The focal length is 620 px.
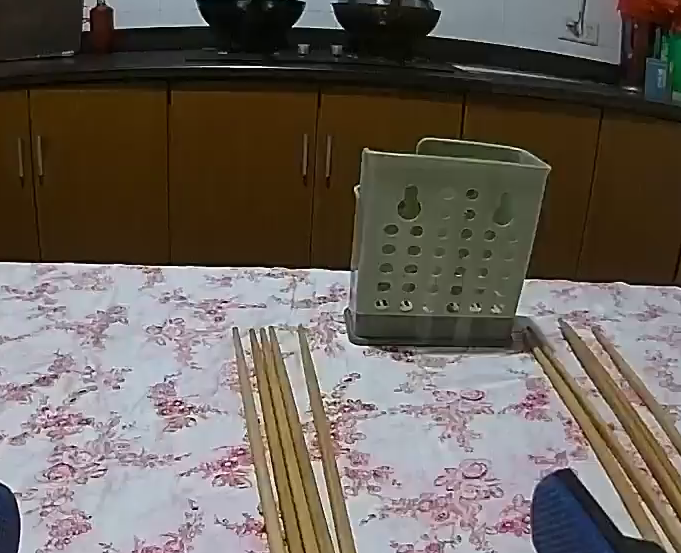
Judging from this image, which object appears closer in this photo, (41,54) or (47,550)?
(47,550)

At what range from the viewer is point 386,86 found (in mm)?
1525

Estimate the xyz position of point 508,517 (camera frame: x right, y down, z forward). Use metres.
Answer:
(0.089, 0.122, 0.292)

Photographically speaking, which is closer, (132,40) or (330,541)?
(330,541)

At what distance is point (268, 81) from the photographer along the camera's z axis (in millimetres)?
1491

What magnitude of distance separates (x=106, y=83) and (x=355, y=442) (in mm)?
1383

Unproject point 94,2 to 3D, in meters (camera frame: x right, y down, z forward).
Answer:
(-0.818, -0.953, 1.849)

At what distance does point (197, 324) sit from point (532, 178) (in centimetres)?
26.9

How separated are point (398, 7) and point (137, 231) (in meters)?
0.953

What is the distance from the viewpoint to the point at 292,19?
1669mm

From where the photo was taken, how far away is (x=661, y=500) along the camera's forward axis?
0.304m

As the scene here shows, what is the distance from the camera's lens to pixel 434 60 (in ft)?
6.335

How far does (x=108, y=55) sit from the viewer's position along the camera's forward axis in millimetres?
1767

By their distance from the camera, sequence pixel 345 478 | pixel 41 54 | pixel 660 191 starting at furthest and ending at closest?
1. pixel 41 54
2. pixel 660 191
3. pixel 345 478

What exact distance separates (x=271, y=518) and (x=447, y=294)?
228 millimetres

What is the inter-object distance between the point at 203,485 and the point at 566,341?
12.77 inches

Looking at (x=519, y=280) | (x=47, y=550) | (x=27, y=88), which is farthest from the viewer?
(x=27, y=88)

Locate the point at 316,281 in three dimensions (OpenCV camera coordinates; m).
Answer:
(-0.022, 0.004, 0.558)

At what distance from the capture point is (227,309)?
49.0cm

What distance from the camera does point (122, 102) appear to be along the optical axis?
4.795 ft

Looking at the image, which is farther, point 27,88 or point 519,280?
point 27,88

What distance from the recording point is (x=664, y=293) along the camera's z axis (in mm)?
617

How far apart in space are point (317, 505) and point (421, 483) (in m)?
0.060
